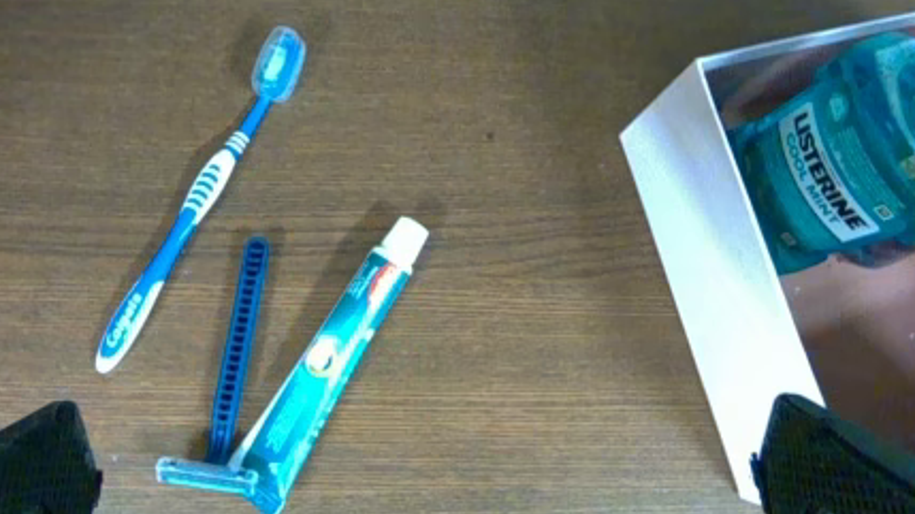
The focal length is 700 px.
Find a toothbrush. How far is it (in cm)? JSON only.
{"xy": [282, 52], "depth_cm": 34.7}
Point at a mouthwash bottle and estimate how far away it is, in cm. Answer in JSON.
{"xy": [869, 167], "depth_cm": 24.5}
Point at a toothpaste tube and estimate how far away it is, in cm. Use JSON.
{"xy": [257, 476], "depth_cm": 30.0}
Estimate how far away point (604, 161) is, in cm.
37.0
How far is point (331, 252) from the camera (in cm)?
34.5
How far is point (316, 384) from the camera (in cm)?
31.0
